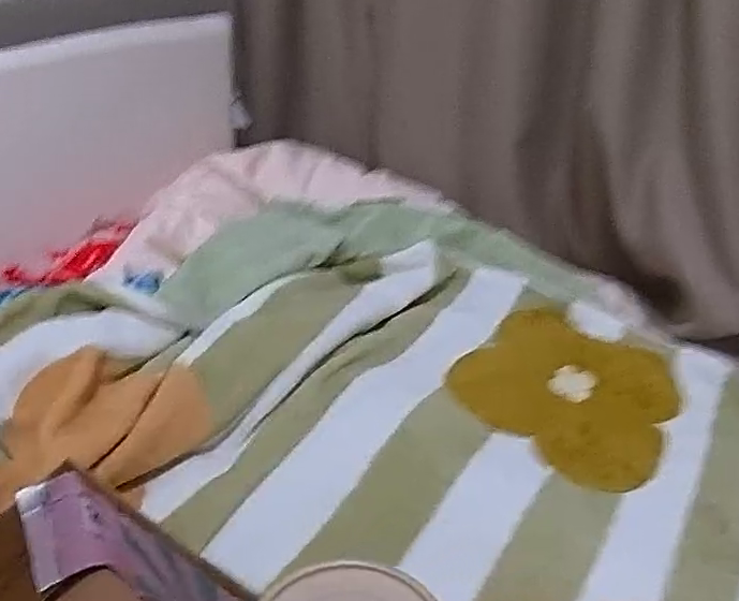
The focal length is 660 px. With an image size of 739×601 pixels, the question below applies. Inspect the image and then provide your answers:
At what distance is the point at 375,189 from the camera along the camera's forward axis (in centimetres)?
100.1

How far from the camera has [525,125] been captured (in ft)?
3.144

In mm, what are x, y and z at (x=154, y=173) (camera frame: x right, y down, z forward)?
(-337, -217, 1013)

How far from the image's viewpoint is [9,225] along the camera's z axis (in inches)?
32.61

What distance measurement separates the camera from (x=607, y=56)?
80.2 centimetres

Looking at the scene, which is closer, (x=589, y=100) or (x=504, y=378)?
(x=504, y=378)

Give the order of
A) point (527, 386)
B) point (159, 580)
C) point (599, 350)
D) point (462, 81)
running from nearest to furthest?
point (159, 580) < point (527, 386) < point (599, 350) < point (462, 81)

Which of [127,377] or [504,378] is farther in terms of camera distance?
[504,378]

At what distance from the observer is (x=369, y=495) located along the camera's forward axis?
1.731ft

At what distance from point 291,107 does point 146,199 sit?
1.221ft

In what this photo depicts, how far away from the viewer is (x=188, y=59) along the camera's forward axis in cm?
99.9

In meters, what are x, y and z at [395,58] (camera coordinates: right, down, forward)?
(0.045, -0.408, 1.048)

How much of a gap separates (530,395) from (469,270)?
0.819 feet

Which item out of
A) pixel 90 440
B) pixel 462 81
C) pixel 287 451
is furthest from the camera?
pixel 462 81

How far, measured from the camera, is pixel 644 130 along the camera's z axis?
32.51 inches

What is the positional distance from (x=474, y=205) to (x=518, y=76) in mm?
227

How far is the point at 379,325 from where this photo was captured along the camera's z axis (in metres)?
0.743

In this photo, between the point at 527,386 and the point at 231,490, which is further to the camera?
the point at 527,386

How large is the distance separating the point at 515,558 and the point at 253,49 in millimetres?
1052

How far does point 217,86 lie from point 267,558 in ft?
2.749

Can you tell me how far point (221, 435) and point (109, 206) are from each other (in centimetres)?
54.4

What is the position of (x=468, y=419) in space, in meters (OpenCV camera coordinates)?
(0.094, 0.111, 0.616)

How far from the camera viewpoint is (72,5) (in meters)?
0.874
